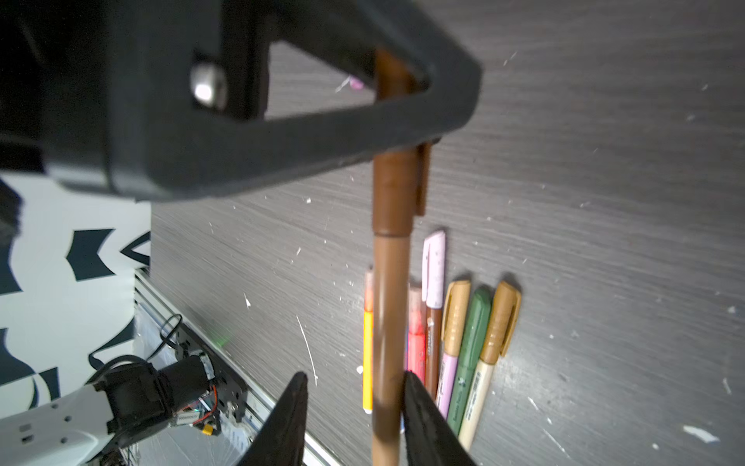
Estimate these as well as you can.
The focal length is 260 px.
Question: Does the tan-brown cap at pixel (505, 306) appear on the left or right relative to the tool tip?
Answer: Right, that's it.

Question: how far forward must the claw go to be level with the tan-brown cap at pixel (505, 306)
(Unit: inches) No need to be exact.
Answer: About 3 inches.

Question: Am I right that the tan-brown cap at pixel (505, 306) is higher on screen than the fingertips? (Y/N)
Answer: Y.

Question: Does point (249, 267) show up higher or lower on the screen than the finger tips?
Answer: In the photo, point (249, 267) appears higher than the finger tips.

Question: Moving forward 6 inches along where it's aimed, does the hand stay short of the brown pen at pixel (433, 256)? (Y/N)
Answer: N

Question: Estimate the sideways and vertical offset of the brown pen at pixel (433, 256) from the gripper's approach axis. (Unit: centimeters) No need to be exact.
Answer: Go 6 centimeters right and 2 centimeters down.

